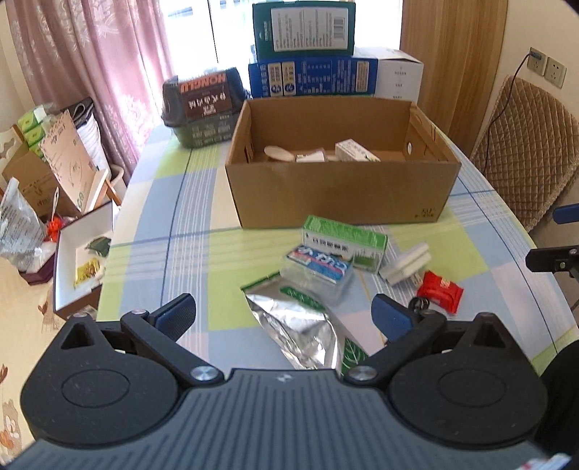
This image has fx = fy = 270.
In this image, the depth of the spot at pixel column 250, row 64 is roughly 45.1 cm.
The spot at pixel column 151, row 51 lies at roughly 110.4 cm from the camera.
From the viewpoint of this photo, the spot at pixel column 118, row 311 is 36.7 cm away.
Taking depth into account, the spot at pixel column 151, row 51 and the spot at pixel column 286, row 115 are 122.6 cm apart.
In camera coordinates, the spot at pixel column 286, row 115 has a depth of 47.7 cm.
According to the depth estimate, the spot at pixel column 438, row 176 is 33.3 cm from the camera.
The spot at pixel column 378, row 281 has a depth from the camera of 35.9 cm.
